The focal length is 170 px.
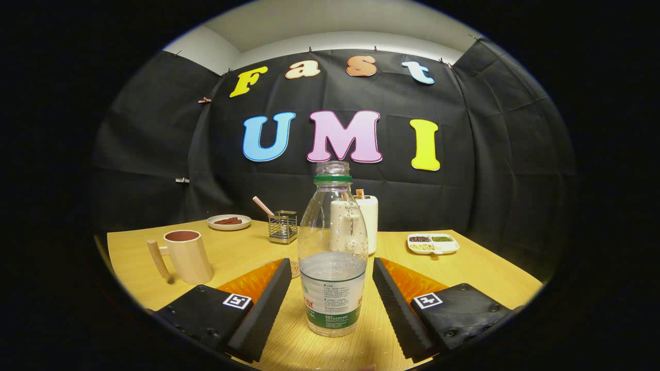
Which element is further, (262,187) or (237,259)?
(262,187)

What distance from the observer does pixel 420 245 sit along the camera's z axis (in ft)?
1.327

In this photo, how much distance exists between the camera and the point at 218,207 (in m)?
0.909

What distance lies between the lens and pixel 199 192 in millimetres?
921

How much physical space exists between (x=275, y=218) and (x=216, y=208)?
28.37 inches

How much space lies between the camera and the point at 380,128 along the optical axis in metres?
0.745

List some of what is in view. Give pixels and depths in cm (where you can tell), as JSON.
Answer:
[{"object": "small round coaster", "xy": [294, 268]}, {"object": "white cylinder", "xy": [370, 222], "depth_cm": 39.6}, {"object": "wire holder", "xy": [282, 227]}, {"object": "beige cup", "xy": [186, 256]}, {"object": "wooden table", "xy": [484, 268]}, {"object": "clear plastic bottle", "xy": [333, 258]}]

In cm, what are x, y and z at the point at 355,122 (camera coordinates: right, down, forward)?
(10.3, -39.3, 76.1)

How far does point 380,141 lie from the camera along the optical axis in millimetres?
744

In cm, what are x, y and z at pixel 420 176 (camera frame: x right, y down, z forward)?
(40.4, -8.4, 71.6)

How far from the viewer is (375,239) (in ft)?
1.330

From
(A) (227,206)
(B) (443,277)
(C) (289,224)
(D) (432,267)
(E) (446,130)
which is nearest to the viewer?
(B) (443,277)

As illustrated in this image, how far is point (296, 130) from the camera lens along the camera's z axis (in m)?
0.805

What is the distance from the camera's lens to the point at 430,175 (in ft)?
2.326

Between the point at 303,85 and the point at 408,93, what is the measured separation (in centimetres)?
61.4

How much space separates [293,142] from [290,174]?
0.189 m

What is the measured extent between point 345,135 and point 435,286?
2.578 feet

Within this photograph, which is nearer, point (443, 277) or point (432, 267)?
point (443, 277)
